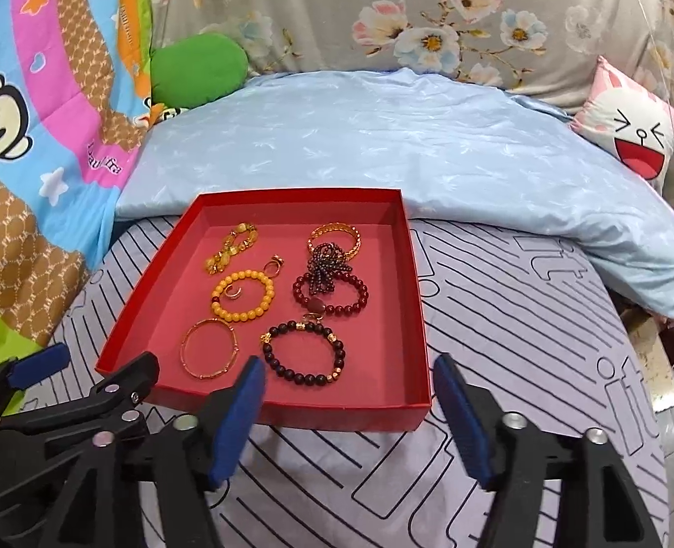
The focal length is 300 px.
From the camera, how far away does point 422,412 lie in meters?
0.159

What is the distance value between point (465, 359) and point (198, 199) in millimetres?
337

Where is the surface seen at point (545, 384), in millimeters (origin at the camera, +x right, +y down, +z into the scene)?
(175, 92, 201)

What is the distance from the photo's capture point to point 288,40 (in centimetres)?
81.2

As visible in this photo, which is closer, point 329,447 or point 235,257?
point 329,447

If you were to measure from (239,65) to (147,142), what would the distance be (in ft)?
1.618

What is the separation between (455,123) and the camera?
56.1 cm

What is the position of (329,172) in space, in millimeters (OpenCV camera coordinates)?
(-11, -134, 391)

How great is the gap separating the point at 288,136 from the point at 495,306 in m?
0.427

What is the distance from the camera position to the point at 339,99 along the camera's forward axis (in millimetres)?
683

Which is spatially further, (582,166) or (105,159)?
(582,166)

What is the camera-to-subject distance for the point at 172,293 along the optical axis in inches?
11.49

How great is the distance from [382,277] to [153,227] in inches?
13.14

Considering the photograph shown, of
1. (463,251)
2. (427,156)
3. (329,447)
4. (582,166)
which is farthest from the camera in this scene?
(582,166)

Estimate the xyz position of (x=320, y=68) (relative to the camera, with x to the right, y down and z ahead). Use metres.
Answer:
(-0.066, -0.721, 0.903)

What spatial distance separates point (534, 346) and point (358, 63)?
1029 mm

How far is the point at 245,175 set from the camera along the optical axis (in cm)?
39.4

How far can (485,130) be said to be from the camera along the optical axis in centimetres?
55.0

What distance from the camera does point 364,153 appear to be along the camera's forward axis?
0.431 meters

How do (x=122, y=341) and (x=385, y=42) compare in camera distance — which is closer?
(x=122, y=341)

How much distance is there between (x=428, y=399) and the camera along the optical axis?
15.7 centimetres

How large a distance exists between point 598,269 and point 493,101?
658mm

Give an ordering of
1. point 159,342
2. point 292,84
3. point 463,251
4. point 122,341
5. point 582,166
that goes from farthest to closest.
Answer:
1. point 292,84
2. point 582,166
3. point 463,251
4. point 159,342
5. point 122,341
